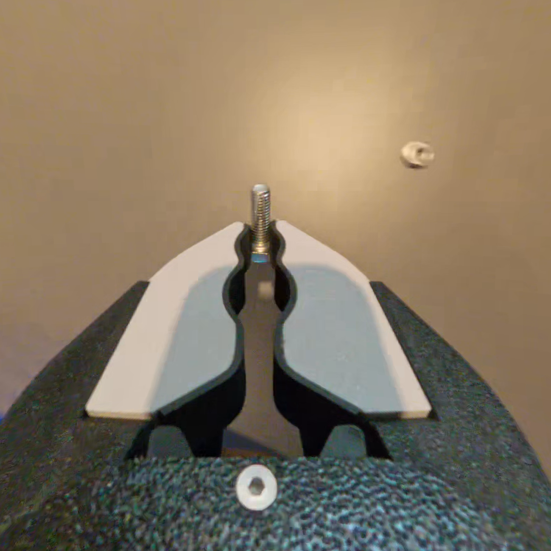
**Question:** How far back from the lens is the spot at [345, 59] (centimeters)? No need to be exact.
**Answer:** 20 centimeters

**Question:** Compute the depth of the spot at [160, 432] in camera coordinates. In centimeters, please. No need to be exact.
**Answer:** 6 centimeters

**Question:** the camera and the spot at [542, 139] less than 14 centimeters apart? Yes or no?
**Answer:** no

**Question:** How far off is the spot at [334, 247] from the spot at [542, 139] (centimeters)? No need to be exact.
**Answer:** 13 centimeters

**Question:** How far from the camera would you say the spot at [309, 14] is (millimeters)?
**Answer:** 200 millimeters

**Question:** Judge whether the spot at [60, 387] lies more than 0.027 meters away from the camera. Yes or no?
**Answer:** yes

